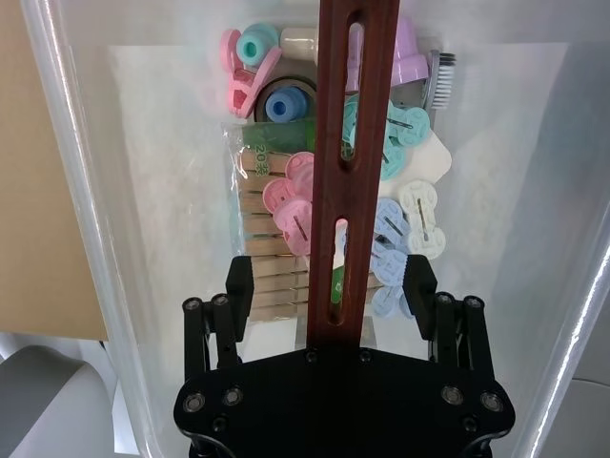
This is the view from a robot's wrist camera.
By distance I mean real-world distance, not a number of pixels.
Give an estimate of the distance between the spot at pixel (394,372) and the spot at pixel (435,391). 1.3 centimetres.
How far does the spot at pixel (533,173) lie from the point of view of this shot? 26.2 centimetres.
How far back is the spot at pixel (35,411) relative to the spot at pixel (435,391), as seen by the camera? 30.9 centimetres.
